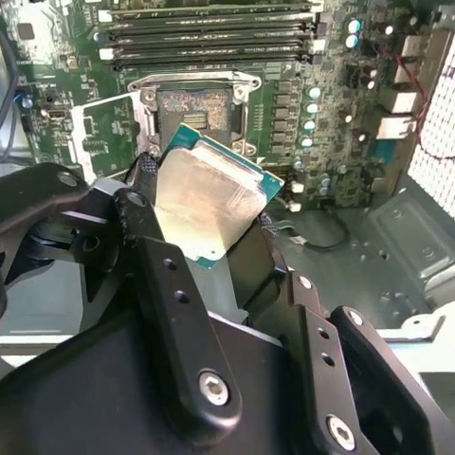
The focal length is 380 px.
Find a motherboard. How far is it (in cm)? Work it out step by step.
Position in the image: (294, 84)
Opposite edges: (20, 104), (418, 104)
Size in the image = 418 - 20 = 398 px
Physical size ≈ 30.1 cm
Distance = focal length × physical size / size in the image = 380 × 30.1 / 398 = 28.7 cm
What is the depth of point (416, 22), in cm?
25.3
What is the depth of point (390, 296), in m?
0.258
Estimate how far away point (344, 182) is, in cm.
33.6
